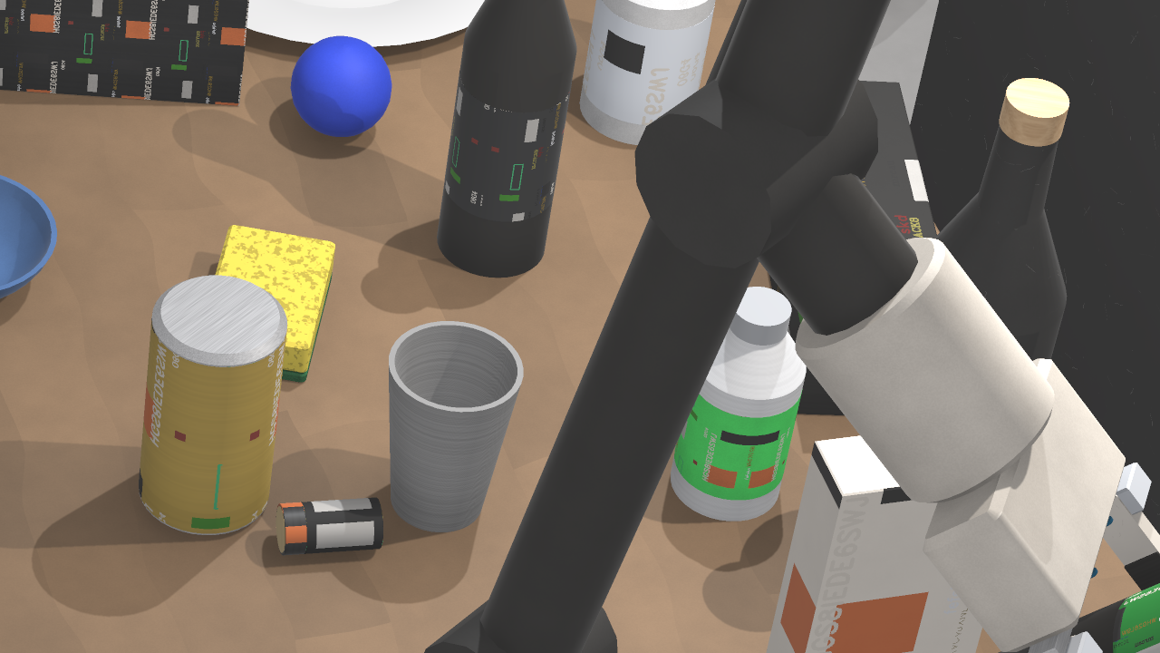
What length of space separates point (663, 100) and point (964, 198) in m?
0.60

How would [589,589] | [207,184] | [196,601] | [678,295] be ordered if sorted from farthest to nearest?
[207,184]
[196,601]
[589,589]
[678,295]

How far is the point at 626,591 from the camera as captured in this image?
2012 millimetres

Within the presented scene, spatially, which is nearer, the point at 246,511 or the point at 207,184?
the point at 246,511

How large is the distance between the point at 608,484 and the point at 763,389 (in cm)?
32.3

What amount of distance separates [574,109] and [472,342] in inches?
12.81

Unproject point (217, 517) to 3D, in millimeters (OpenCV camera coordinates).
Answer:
(-181, 95, 1991)

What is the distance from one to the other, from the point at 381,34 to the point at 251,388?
1.391 feet

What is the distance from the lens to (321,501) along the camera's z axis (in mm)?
1997

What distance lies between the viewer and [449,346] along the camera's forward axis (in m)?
2.01

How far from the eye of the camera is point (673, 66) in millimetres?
2253

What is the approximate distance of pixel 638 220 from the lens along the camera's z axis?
223.5 centimetres

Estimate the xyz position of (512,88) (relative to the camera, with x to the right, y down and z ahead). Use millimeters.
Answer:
(-35, -125, 2097)

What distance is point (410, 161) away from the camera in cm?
224.9

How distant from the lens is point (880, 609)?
188.8cm

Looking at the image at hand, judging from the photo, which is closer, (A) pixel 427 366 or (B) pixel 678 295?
(B) pixel 678 295

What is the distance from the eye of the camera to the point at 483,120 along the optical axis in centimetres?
211.6
